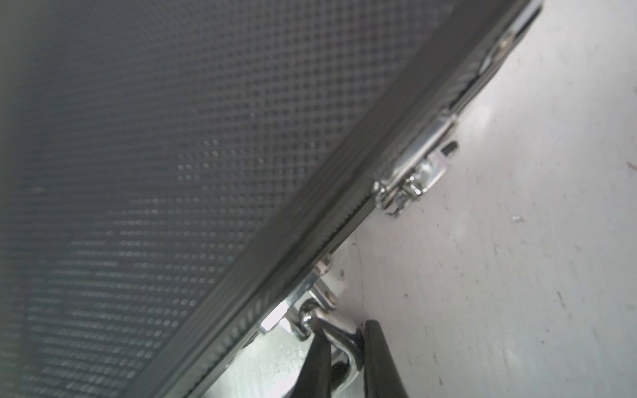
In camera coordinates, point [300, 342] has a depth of 10 centimeters.
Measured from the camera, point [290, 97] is 6 centimeters away.
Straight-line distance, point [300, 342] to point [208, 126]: 9 centimeters.
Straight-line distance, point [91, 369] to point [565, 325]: 17 centimeters.
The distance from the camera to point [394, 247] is 10 centimeters.
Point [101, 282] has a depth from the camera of 8 centimeters.
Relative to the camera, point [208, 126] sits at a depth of 7 centimeters.
